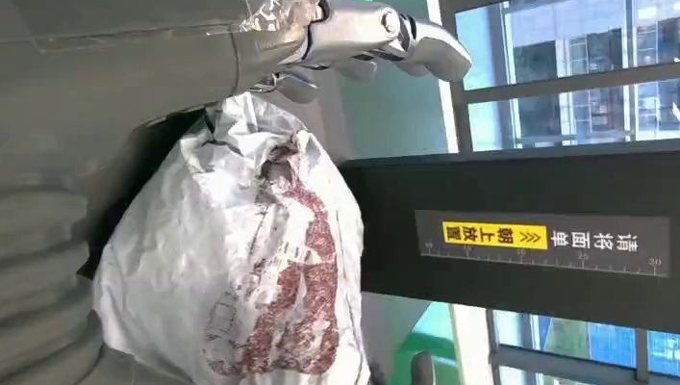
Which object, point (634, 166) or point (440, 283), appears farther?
point (440, 283)

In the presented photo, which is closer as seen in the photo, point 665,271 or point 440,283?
point 665,271

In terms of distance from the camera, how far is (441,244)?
16.03 inches

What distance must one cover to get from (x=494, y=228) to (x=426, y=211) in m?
0.07

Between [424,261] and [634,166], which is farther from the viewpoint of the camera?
[424,261]

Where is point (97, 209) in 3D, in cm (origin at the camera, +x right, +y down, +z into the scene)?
(-14.7, 1.0, 25.9)

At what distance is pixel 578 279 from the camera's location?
33.8cm

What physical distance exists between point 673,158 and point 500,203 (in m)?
0.13

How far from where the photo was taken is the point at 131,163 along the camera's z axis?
0.905 feet

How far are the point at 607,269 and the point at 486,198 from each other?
11.3 cm

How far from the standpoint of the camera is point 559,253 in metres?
0.34

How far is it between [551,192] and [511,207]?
37 millimetres

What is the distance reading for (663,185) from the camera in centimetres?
28.2

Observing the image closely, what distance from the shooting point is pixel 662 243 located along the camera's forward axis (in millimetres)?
293

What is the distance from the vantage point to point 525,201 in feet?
1.14

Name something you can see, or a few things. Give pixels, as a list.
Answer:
- parcel (243, 276)

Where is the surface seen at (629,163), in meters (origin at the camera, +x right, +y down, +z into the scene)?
(0.217, -0.022, 0.291)

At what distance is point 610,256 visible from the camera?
31.7 cm
